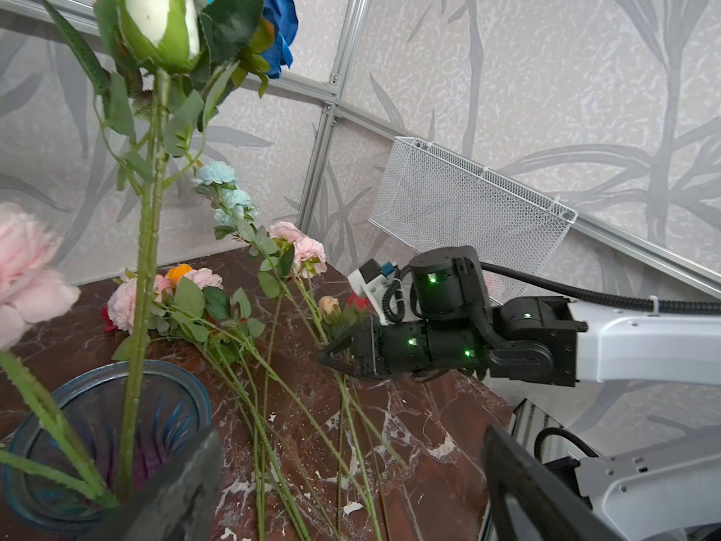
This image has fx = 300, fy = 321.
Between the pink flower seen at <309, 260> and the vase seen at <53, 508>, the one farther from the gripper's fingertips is the pink flower.
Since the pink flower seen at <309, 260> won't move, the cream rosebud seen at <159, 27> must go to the right in the image to meet it.
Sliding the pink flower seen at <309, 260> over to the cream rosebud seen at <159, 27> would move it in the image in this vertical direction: up.
